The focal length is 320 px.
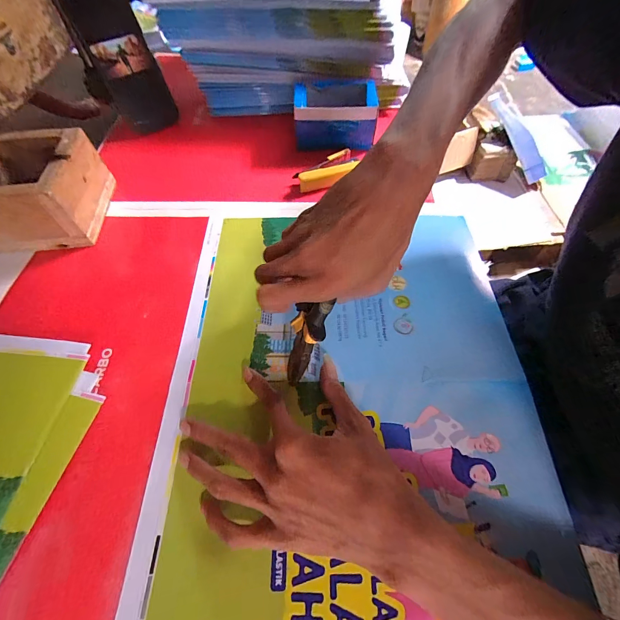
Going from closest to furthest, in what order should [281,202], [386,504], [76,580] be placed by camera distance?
[386,504] < [76,580] < [281,202]

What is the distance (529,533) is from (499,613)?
77 millimetres

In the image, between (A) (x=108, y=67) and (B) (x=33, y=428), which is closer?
(B) (x=33, y=428)

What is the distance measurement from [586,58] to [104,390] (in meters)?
0.504

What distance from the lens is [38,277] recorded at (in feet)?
1.194

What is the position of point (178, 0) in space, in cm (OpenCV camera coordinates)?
(-18.2, -43.0, 44.0)

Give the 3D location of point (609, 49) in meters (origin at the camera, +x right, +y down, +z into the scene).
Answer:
(0.241, -0.210, 0.255)

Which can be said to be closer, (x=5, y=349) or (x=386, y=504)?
(x=386, y=504)

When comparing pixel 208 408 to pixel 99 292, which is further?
pixel 99 292

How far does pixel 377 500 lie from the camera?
0.650ft

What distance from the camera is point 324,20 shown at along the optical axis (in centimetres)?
43.5

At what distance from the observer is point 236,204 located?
418mm

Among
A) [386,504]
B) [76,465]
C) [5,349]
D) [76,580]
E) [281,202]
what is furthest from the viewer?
[281,202]

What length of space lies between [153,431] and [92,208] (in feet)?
0.952

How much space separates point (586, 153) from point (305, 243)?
2.023 metres

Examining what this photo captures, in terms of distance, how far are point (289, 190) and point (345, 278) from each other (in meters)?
0.256

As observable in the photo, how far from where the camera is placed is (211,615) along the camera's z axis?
20.7 centimetres

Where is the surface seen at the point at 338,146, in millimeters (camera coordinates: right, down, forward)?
(43, -246, 477)

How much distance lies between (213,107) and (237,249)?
0.311 meters

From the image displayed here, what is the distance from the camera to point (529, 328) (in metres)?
0.409

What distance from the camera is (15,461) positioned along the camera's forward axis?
0.819 feet

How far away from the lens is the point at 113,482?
251mm

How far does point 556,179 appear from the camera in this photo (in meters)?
1.438
